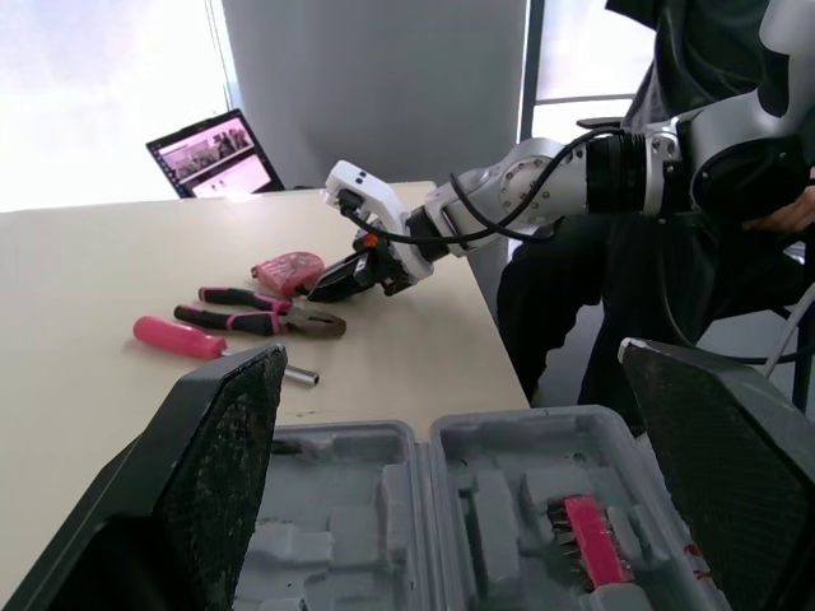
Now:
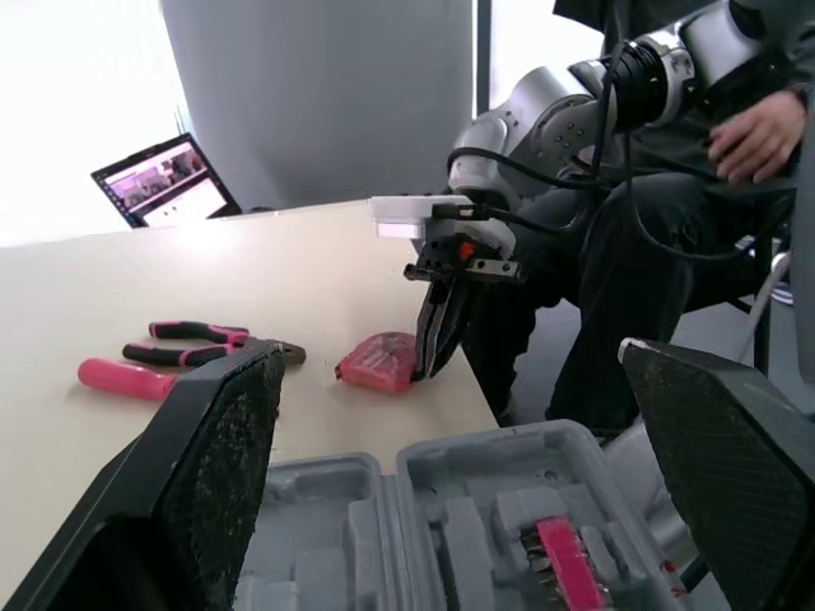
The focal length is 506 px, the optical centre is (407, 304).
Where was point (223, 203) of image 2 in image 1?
[268, 179]
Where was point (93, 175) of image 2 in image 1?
[148, 145]
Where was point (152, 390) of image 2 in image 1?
[201, 349]
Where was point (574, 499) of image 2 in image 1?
[602, 481]
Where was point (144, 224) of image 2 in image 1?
[192, 195]
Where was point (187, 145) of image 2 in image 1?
[237, 121]
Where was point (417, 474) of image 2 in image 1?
[449, 444]
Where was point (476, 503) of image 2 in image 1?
[506, 476]
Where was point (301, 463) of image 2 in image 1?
[338, 426]
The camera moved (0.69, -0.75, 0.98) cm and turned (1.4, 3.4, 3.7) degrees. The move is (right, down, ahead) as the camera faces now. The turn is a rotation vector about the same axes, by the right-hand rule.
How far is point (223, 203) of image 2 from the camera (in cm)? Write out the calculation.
In image 1: (268, 179)
Lens distortion: small
Corrected for the turn = (268, 179) rotated by (-1.4, -3.4, -3.7) degrees = (228, 200)
Parallax in x = 228 − 223 = 5 px, too small to triangulate
Depth by eye ≈ 104.7 cm
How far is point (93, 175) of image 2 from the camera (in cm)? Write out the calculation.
In image 1: (148, 145)
Lens distortion: small
Corrected for the turn = (148, 145) rotated by (-1.4, -3.4, -3.7) degrees = (101, 172)
Parallax in x = 101 − 93 = 8 px, too small to triangulate
Depth by eye ≈ 84.7 cm
